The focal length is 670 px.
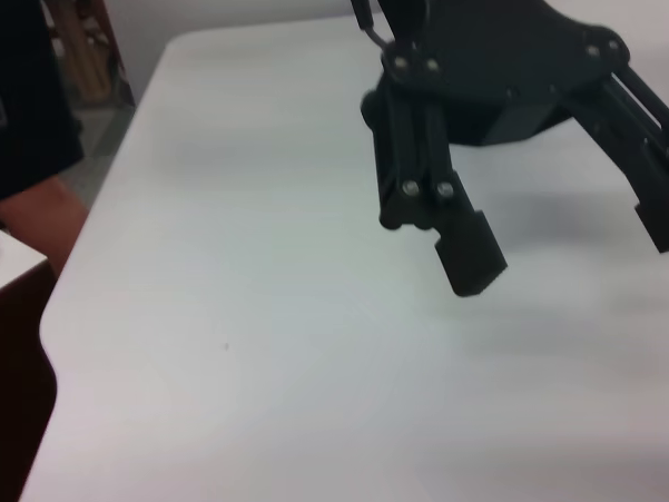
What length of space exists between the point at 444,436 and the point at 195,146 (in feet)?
0.920

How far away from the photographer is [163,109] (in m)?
0.507

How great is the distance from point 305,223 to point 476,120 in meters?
0.172

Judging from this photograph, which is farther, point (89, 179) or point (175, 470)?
point (89, 179)

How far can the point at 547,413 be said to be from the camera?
0.842 feet

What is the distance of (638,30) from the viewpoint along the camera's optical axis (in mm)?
516

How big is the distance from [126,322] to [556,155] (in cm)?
25.5

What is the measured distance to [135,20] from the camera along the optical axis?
666 millimetres

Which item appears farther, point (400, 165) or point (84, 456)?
point (84, 456)

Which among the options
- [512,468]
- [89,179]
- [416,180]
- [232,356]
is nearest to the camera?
[416,180]

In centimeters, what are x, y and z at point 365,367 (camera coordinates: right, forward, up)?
(1.3, 28.5, -4.9)

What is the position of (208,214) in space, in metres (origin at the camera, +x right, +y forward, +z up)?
(-0.072, 0.391, 0.021)

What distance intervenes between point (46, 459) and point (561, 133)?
0.329m

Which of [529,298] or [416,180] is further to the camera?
[529,298]

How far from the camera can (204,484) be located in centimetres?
25.0

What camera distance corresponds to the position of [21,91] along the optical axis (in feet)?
2.033

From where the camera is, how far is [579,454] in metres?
0.241

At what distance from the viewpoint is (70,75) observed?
2.288 meters

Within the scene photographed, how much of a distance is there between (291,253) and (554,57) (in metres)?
0.178

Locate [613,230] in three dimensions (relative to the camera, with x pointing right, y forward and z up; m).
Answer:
(0.139, 0.336, 0.010)

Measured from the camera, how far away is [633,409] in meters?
0.254

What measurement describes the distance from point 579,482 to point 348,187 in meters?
0.215

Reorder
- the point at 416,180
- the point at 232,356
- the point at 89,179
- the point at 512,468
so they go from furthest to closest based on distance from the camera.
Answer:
the point at 89,179 → the point at 232,356 → the point at 512,468 → the point at 416,180
